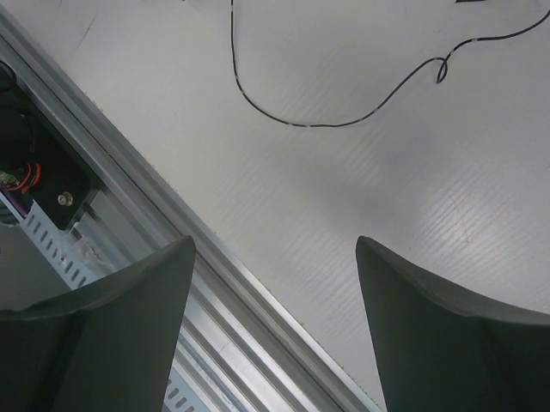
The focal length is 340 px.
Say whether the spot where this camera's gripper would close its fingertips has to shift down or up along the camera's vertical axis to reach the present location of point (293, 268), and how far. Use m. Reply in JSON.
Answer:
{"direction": "down", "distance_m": 0.031}

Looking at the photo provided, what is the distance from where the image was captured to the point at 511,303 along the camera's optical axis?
0.22m

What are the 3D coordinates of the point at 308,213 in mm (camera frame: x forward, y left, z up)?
(254, -24, -5)

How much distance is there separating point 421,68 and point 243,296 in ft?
0.71

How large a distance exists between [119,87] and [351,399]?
1.082 ft

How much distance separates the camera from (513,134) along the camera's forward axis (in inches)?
8.20

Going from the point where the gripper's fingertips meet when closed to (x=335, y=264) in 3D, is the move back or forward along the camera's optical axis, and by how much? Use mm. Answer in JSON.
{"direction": "forward", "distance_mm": 103}

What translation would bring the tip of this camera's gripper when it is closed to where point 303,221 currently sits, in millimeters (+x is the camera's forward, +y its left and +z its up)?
(107, -22, 7)

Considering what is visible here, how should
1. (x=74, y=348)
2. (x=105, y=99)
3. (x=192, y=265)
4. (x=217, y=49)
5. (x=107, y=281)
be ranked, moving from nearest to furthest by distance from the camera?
(x=74, y=348) → (x=107, y=281) → (x=192, y=265) → (x=217, y=49) → (x=105, y=99)

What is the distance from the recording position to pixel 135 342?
0.292 feet

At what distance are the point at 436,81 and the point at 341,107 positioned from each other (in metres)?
0.06

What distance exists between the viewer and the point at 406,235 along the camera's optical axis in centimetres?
23.5

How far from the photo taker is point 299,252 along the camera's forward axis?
26.0cm

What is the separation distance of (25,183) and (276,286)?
0.27 meters

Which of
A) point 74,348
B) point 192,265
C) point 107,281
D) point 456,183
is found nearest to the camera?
point 74,348

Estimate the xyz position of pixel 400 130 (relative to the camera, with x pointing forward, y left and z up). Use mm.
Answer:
(228, -85, 52)

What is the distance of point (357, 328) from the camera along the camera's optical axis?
0.25 metres

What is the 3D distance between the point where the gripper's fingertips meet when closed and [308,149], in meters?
0.12

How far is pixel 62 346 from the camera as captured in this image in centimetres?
5.9

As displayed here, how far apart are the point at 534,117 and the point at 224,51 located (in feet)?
0.71

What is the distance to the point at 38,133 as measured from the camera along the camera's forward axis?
315mm

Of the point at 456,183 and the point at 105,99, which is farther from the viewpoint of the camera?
the point at 105,99

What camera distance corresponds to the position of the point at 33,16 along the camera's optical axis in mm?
316

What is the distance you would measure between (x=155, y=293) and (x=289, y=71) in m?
0.20

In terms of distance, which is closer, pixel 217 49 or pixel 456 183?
pixel 456 183

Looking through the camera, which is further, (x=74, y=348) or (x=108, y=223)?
(x=108, y=223)

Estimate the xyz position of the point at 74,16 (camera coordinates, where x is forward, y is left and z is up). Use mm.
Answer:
(301, 185, 173)
